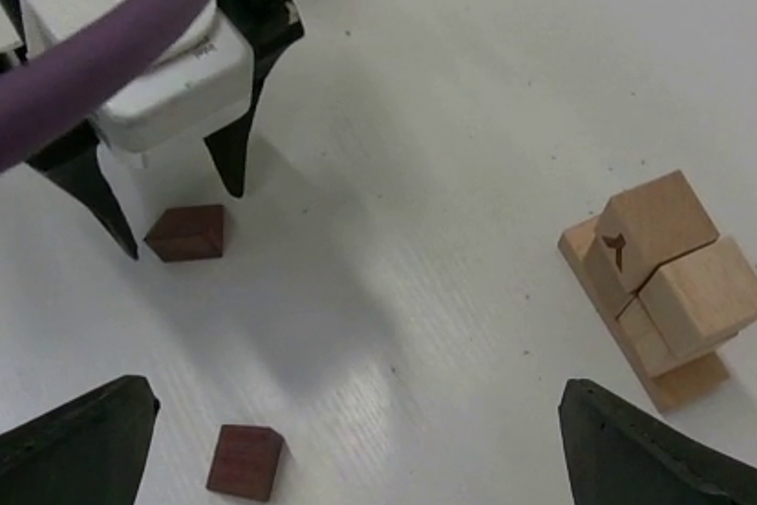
1. Answer true or false: the dark maroon block seen at [189, 233] would be the shorter one if set beside the wood block tower.
true
2. If the wood block tower were pushed sideways toward the image's nearest edge, would it go left or right?
right
3. Would it be a mistake to say the tan cube seen at [708, 293] is bigger than the wood block tower?
yes
4. Moving from the wood block tower to the dark maroon block seen at [189, 233], does the horizontal pixel coordinate increase?
no
